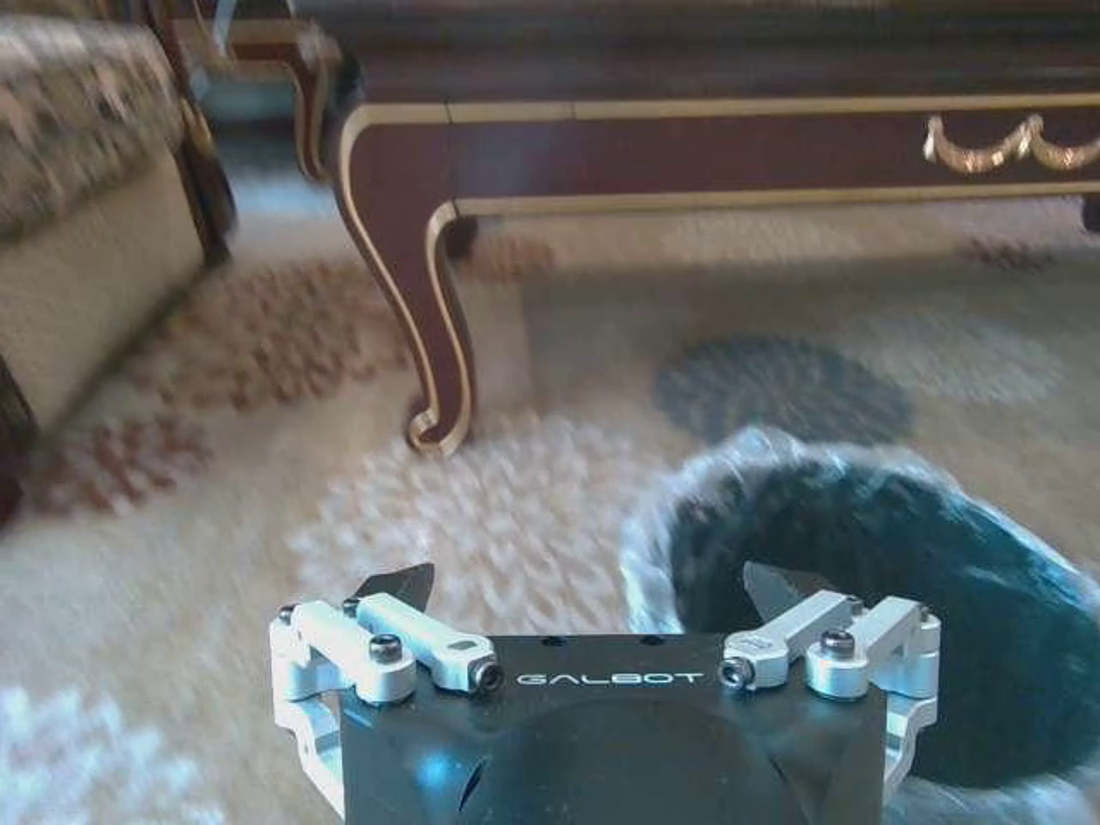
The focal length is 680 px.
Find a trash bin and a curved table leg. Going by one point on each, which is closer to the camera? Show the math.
Trash bin: at (877, 523), depth ≈ 42.6 cm
Curved table leg: at (391, 164), depth ≈ 67.1 cm
Comparison: 42.6 < 67.1
Answer: trash bin
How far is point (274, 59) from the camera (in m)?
1.723
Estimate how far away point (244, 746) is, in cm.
54.2
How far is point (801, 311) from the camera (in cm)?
123.1
